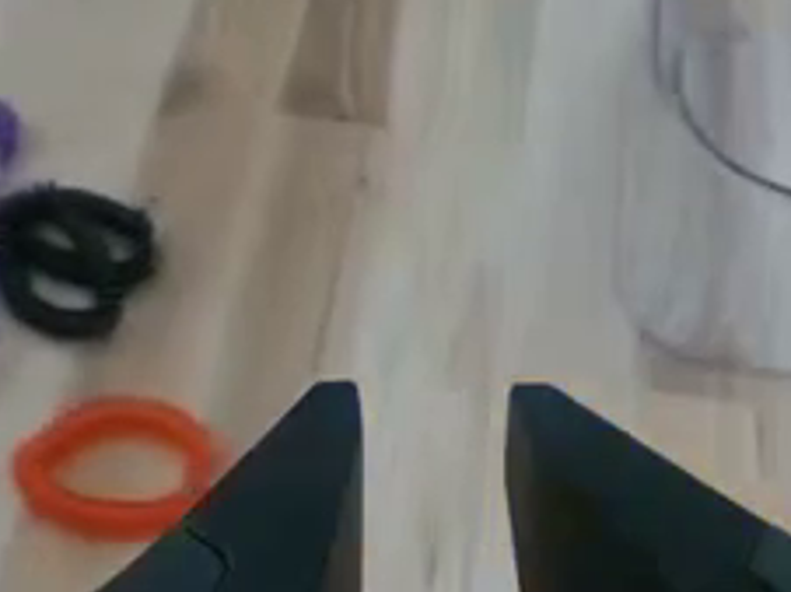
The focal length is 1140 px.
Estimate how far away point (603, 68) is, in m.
0.42
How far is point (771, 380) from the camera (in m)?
0.36
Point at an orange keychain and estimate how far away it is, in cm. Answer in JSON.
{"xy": [106, 418], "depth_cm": 34.2}
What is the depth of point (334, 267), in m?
0.38
